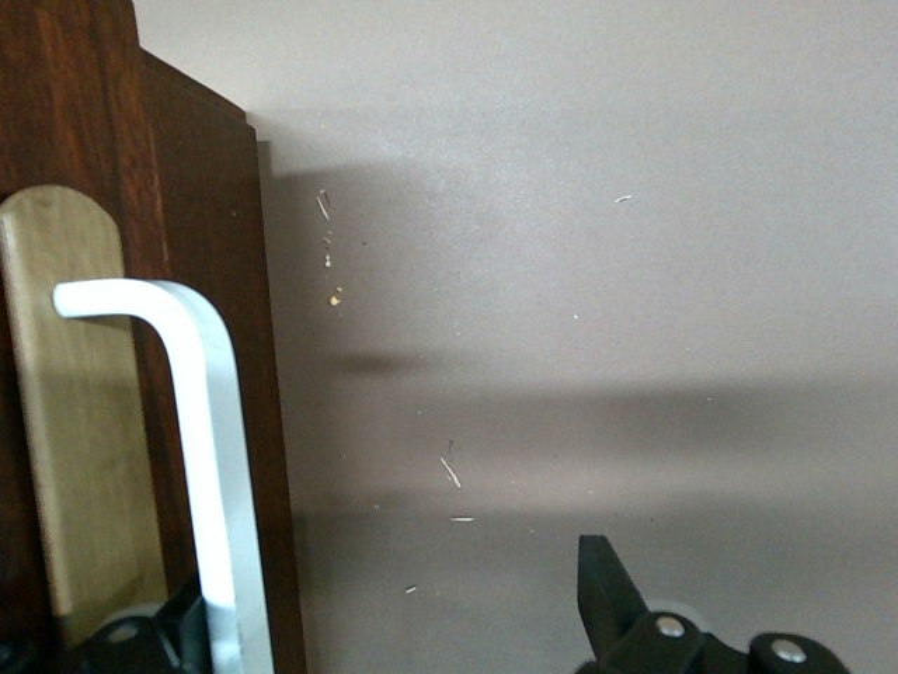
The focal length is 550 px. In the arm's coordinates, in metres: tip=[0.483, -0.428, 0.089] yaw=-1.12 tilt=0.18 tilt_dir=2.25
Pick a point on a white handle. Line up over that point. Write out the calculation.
White handle: at (188, 323)
Going straight down, the gripper lands at: (467, 446)
Gap right in the image ≈ -0.032 m
Gap up in the image ≈ 0.073 m
Image right, in the arm's axes = (cos(yaw), sin(yaw)) = (cos(-1.12), sin(-1.12)) = (0.436, -0.900)
Image up, in the arm's axes = (-sin(yaw), cos(yaw)) = (0.900, 0.436)
Move = gap right × image right + gap up × image up = -0.032 × (0.436, -0.900) + 0.073 × (0.900, 0.436) = (0.052, 0.061) m
Goal = tip + move = (0.483, -0.428) + (0.052, 0.061) = (0.535, -0.367) m
Distance to move = √(0.052² + 0.061²) = 0.080 m
Already lined up (within 0.02 m)? 0.080 ≥ 0.02, so no
